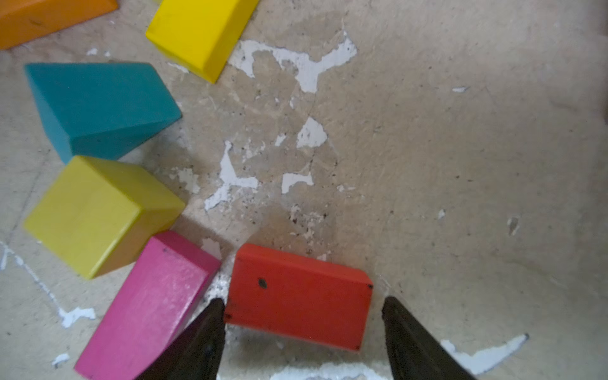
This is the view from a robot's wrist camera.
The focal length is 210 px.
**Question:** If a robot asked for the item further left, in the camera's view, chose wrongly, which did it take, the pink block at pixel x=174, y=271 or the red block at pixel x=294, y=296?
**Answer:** The red block

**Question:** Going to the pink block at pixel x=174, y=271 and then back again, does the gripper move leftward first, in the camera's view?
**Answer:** Yes

